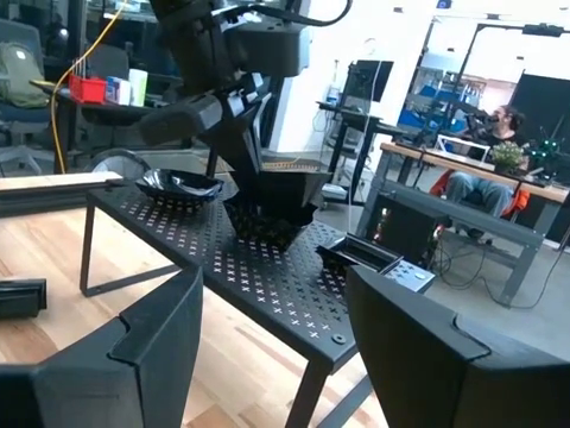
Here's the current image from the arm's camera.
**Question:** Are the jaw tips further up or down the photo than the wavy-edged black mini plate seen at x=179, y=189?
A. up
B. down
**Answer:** B

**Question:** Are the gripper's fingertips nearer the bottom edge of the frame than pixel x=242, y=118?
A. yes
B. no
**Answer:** A

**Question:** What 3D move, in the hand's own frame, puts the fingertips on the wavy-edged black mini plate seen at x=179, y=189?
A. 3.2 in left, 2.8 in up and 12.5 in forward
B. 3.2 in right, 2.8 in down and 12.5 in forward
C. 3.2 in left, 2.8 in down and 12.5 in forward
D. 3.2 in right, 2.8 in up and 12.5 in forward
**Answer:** C

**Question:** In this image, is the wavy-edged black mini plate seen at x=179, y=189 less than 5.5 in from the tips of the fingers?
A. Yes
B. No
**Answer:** B

